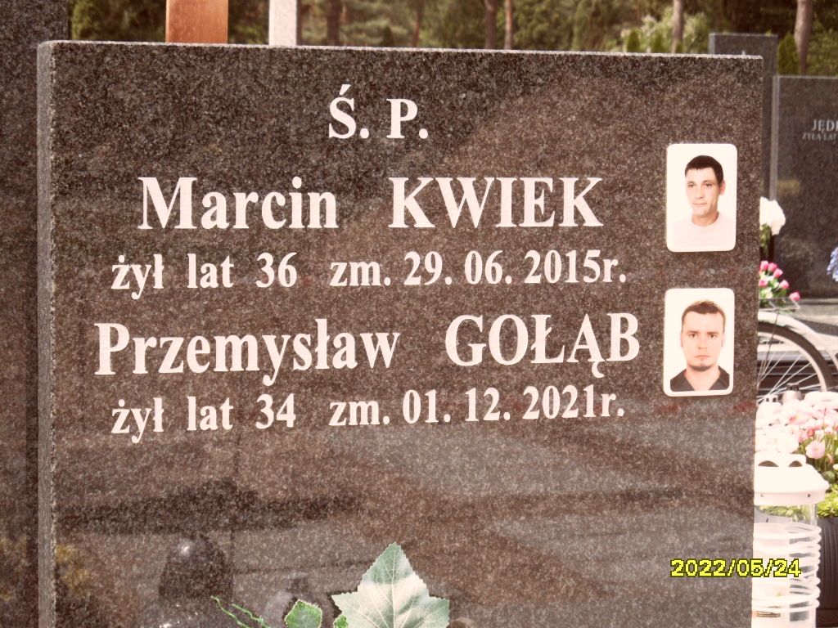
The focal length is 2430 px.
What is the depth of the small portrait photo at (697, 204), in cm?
269.8
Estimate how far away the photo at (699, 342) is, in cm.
271.0
